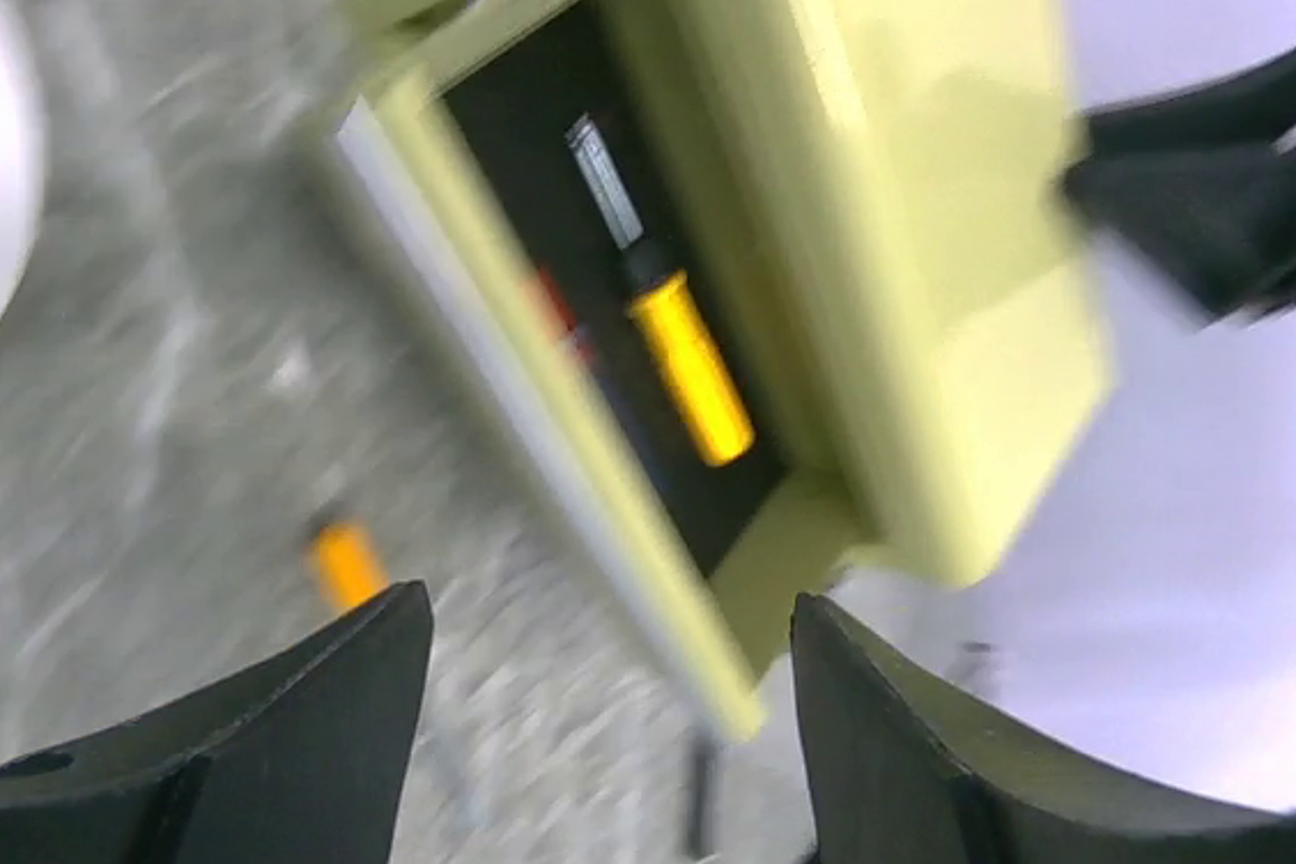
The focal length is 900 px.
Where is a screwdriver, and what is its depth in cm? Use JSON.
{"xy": [662, 306], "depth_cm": 34.1}
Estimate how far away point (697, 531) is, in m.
0.386
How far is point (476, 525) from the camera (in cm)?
39.1
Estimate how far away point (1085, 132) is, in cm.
35.7
